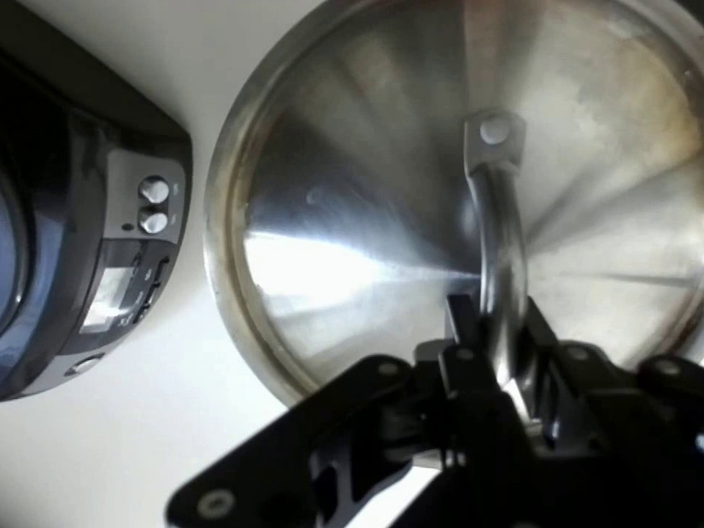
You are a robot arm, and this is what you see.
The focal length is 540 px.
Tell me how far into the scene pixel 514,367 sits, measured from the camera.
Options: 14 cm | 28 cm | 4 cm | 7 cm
14 cm
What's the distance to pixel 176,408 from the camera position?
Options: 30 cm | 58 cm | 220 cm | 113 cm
30 cm
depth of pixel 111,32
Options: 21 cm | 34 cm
21 cm
